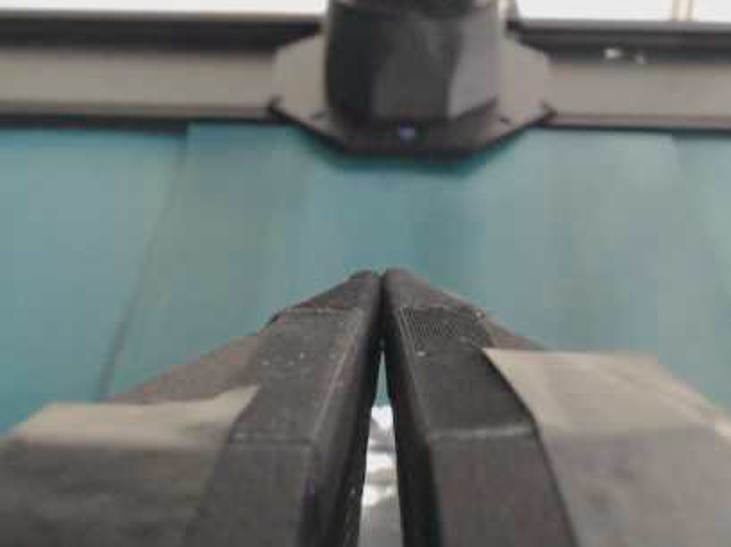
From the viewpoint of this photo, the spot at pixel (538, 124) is 78.2 cm away.
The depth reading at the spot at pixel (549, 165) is 74.8 cm.
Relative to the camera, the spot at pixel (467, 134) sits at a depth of 74.5 cm.
